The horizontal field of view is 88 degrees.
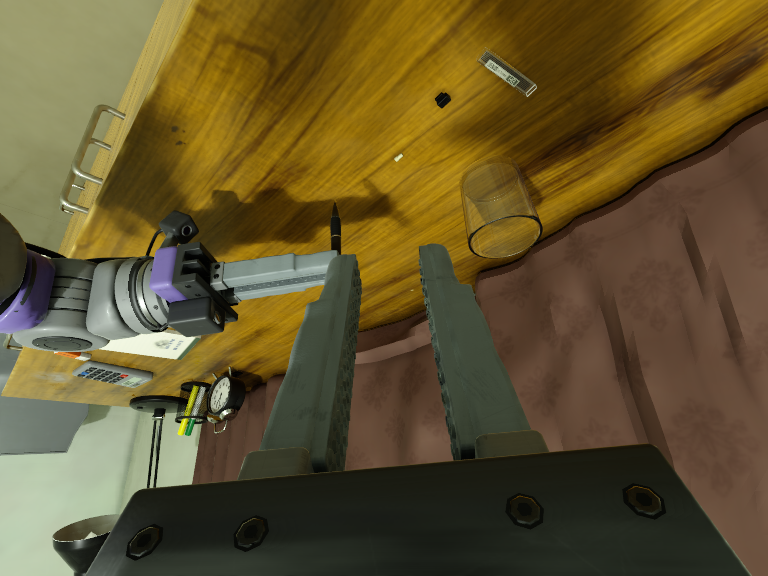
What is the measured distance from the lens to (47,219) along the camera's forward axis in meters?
1.59

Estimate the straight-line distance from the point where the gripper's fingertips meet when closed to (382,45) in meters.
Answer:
0.26

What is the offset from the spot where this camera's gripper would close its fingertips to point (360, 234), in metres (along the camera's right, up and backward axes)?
(-0.036, 0.067, -0.399)

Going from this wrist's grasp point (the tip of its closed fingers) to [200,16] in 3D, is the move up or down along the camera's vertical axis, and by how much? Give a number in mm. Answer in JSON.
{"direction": "up", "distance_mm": 200}

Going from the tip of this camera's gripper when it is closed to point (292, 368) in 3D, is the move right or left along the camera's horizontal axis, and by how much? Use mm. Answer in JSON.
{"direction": "left", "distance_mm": 26}

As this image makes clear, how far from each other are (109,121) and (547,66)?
4.440 ft

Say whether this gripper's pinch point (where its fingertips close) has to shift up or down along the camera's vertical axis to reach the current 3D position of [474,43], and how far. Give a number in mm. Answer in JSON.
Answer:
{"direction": "up", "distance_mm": 200}

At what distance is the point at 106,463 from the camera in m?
1.93

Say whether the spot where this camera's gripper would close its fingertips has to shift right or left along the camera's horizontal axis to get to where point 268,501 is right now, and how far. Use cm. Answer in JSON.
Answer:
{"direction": "left", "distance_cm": 1.9}

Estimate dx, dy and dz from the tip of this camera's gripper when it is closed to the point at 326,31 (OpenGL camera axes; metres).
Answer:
(-0.049, 0.199, -0.157)

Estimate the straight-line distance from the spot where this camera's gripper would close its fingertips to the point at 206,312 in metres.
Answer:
0.22

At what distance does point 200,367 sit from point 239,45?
0.85 m

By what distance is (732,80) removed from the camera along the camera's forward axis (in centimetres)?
39.3

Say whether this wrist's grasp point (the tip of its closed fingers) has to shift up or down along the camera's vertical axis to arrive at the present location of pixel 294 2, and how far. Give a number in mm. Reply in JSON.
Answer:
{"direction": "up", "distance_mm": 208}

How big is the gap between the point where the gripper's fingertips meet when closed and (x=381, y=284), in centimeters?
53.0

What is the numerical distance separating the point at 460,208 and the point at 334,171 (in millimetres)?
177

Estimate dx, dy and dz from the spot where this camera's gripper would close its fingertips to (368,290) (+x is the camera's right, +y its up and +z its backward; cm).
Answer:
(-3.0, -1.3, -54.6)

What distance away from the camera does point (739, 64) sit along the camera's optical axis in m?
0.38

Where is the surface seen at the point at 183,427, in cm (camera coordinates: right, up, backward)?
(-54.1, -37.7, -108.3)

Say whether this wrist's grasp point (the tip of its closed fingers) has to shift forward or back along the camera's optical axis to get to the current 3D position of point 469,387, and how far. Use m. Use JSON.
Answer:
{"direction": "back", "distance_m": 0.081}
